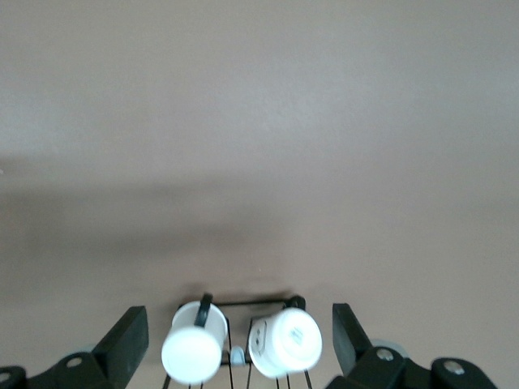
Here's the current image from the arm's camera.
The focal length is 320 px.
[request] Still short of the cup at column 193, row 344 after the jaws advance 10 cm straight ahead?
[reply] yes
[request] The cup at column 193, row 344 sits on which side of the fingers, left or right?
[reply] Left, as far as I can tell.
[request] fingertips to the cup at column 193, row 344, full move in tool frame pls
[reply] It's 8.5 cm to the left, 18.7 cm down and 26.8 cm forward in the gripper's frame.
